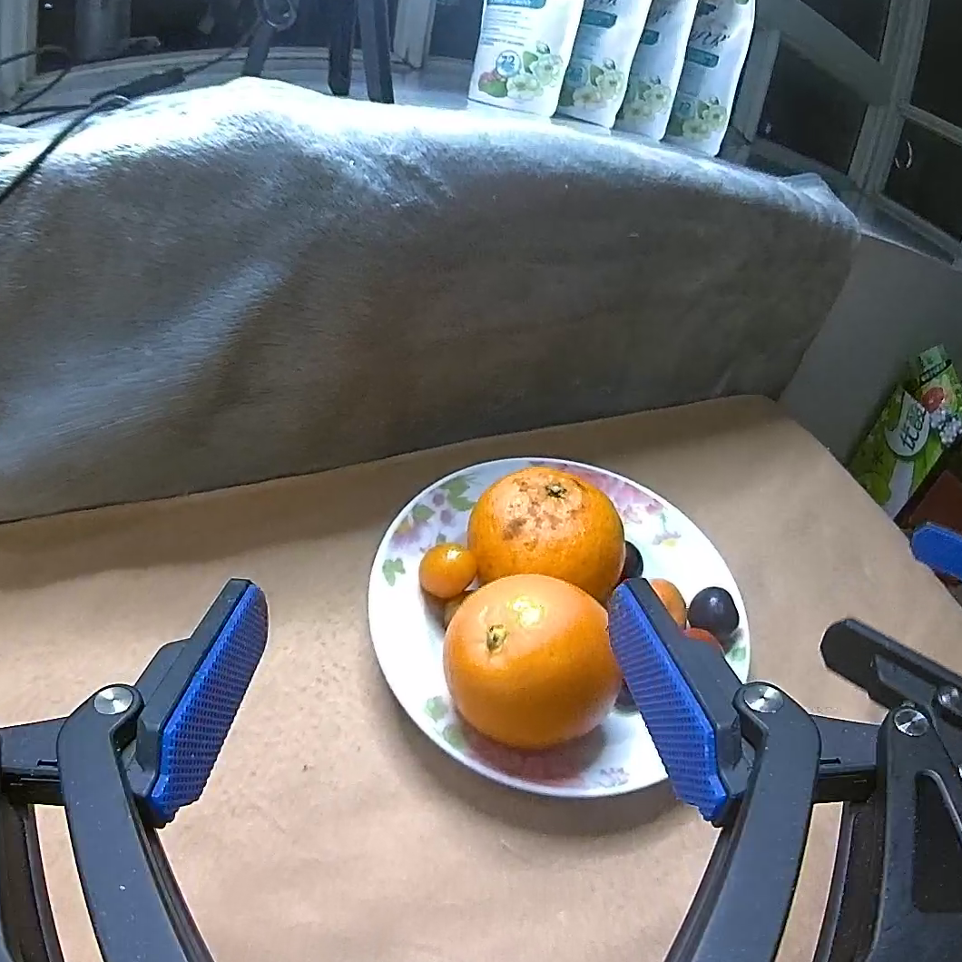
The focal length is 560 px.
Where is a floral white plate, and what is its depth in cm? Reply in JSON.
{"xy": [618, 759], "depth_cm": 18.4}
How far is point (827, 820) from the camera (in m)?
0.168
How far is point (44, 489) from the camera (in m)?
0.209
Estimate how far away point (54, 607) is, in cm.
21.1
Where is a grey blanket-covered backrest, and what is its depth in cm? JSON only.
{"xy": [245, 279], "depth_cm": 20.2}
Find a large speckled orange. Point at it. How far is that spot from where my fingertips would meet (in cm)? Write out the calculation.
Where the fingertips would meet: at (437, 583), depth ~ 13.1 cm
Large speckled orange: at (537, 522), depth ~ 22.8 cm
Forward = object depth - fingertip depth = 22.8 - 13.1 = 9.7 cm
Right of the fingertips ~ 4.1 cm
Down from the fingertips ~ 0.0 cm
Total distance = sqrt(forward**2 + right**2 + down**2) = sqrt(9.7**2 + 4.1**2 + 0.0**2) = 10.5 cm
